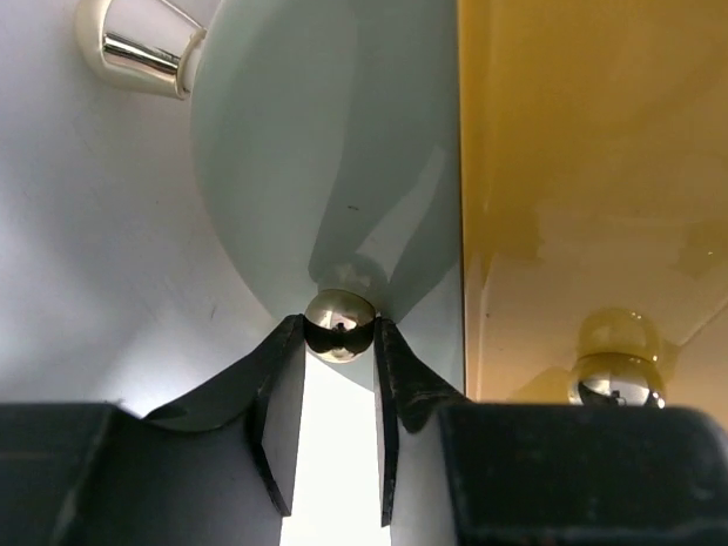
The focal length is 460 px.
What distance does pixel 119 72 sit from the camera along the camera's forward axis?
0.366 ft

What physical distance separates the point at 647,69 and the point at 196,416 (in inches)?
3.32

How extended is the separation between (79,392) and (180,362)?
41mm

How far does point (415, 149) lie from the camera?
0.096 metres

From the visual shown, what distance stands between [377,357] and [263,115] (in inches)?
2.42

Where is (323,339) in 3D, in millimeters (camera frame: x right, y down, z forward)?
(-12, 20, 136)

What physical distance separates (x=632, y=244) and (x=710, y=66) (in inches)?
1.39

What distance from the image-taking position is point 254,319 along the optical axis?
8.20 inches

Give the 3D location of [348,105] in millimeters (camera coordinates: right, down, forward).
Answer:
(-3, -34, 93)

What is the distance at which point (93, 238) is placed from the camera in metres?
0.124

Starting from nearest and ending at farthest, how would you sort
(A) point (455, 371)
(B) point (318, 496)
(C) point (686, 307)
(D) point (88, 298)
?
(C) point (686, 307), (D) point (88, 298), (A) point (455, 371), (B) point (318, 496)

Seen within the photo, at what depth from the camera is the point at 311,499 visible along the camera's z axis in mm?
309

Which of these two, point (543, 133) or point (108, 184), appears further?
point (108, 184)

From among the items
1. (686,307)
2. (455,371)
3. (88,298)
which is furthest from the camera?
(455,371)

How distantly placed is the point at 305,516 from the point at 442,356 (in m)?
0.217

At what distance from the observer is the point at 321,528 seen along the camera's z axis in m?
0.333

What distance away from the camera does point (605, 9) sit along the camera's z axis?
0.063 m

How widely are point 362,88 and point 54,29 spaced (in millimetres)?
77

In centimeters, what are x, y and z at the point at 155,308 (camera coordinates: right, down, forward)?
(-6.8, 1.2, 14.9)

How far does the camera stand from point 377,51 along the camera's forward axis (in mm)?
83

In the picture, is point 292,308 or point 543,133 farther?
point 292,308

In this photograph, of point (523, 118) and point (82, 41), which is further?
point (82, 41)

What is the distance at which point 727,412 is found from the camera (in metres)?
0.123
